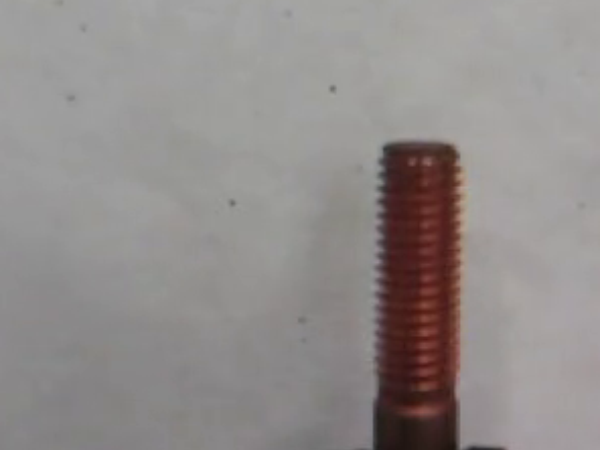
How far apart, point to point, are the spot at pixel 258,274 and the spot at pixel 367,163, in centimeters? 2.2 centimeters
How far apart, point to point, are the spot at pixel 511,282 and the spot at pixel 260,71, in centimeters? 4.6 centimeters
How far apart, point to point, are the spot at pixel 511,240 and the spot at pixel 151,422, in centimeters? 5.8 centimeters
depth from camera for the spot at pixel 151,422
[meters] 0.147 meters
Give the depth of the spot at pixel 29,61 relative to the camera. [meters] 0.144 meters
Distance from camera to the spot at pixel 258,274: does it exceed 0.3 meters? no
